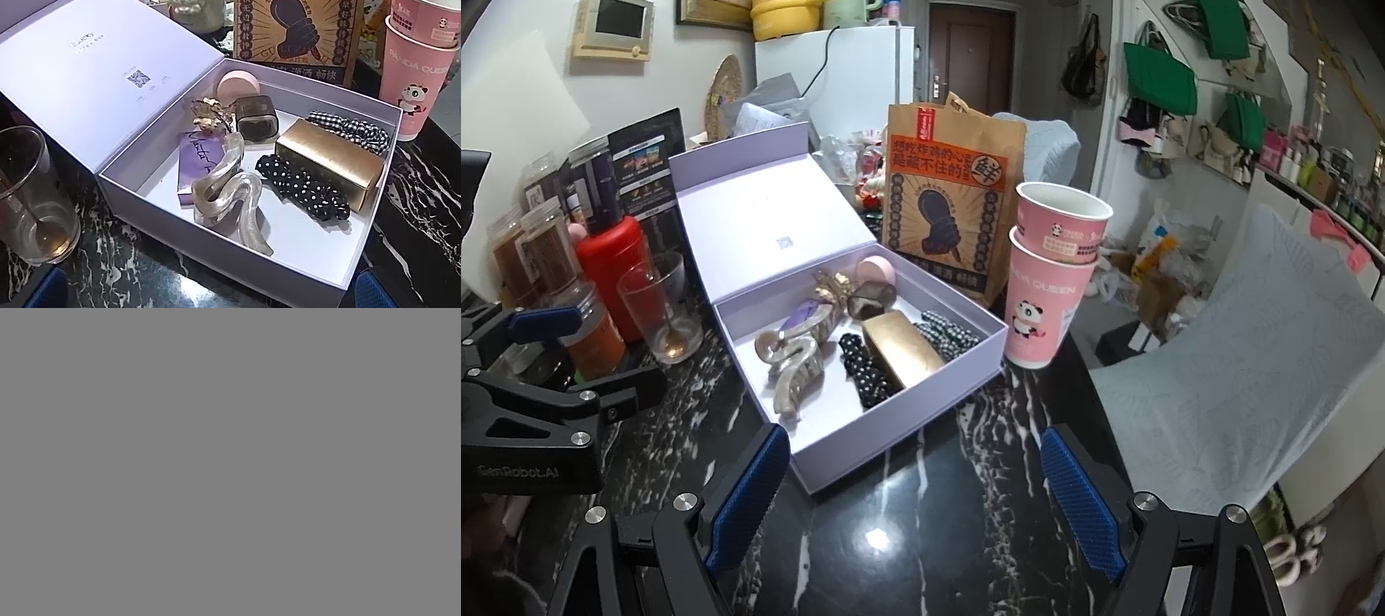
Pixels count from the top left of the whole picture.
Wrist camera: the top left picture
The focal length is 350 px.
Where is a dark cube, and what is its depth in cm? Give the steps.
Position in the image: (256, 119)
Edge pixels: (236, 121), (276, 116)
Apparent size = sqrt((276 - 236)**2 + (121 - 116)**2) = 40 px
Real size ~ 4.2 cm
Depth = focal length * real size / apparent size = 350 * 4.2 / 40 = 36.8 cm
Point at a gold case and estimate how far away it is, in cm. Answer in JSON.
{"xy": [330, 162], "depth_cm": 30.0}
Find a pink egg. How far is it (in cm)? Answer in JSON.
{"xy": [237, 85], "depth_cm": 38.9}
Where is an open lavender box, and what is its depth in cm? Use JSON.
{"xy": [213, 261], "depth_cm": 27.2}
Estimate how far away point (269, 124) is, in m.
0.359
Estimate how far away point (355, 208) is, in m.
0.294
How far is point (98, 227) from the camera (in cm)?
32.1
